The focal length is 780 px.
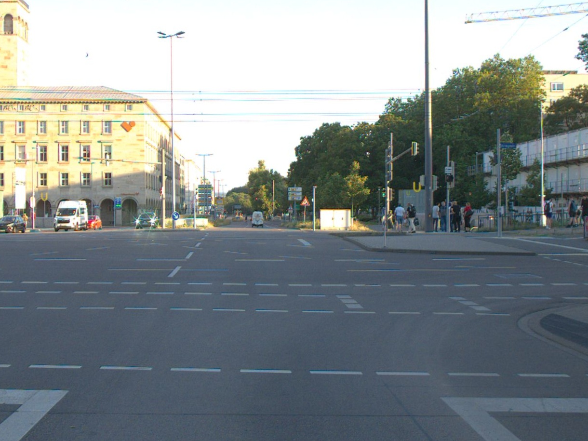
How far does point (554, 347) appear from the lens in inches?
373

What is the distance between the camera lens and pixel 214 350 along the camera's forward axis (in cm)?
876

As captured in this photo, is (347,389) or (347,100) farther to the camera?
(347,100)

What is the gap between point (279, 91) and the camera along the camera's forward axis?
3606 cm

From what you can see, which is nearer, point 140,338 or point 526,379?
point 526,379

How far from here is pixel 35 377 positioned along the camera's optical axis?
7088mm

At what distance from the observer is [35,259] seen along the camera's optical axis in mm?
23093

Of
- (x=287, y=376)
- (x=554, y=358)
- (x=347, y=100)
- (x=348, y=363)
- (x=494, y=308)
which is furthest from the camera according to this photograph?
(x=347, y=100)

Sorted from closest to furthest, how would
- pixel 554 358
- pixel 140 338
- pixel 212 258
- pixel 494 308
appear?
pixel 554 358
pixel 140 338
pixel 494 308
pixel 212 258

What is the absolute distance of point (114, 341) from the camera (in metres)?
9.08

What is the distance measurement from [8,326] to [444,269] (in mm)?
11967

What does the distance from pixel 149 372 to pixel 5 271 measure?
12634 mm

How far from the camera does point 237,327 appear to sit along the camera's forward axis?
10.6 meters

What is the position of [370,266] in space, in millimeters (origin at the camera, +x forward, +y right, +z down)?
(20496, 2002, 1153)

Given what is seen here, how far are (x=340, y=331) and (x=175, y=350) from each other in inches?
101

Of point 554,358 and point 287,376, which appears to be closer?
point 287,376

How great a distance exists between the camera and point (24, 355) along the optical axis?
27.0ft

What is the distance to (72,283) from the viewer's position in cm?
1596

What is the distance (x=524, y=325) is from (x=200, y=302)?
5.12 meters

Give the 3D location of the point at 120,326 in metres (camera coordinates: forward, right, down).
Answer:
(10.37, -2.33, 1.36)

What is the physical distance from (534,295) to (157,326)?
25.2 feet

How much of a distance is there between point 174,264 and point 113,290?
657 centimetres

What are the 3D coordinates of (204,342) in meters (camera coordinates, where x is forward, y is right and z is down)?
(9.17, -1.07, 1.37)
